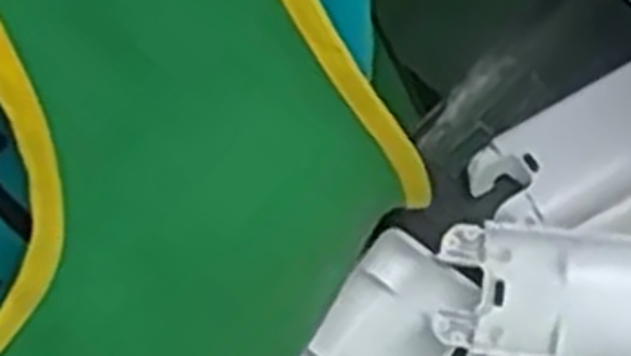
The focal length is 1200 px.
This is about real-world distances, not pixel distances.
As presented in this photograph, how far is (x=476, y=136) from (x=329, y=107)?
0.490 ft

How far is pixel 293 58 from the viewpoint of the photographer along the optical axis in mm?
292

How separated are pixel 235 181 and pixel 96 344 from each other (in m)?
0.054

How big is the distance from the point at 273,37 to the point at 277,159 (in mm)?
38

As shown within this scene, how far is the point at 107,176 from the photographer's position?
29.2 cm

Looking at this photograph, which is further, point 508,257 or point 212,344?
point 508,257

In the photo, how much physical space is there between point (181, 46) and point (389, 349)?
0.183 m

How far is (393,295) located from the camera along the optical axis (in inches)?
16.89

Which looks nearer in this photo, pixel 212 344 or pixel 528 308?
pixel 212 344

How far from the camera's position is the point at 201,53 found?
0.926 ft

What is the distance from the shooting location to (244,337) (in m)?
0.337

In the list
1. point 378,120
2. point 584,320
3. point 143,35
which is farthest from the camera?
point 584,320

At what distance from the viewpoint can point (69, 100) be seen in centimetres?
27.5

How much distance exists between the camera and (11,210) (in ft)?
0.966

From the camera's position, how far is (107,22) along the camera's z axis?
10.52 inches

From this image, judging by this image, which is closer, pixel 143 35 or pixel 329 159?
pixel 143 35

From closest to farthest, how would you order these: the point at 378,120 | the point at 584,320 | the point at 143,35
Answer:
the point at 143,35, the point at 378,120, the point at 584,320

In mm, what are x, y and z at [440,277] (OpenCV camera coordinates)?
(44, 35, 424)

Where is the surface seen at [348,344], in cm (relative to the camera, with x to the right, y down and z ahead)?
(1.2, 5.9, 42.7)

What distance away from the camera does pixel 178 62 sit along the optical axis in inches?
11.05

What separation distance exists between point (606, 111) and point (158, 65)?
198 millimetres

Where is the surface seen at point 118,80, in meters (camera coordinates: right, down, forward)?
(-0.043, -0.022, 0.278)

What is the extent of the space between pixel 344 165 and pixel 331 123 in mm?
15
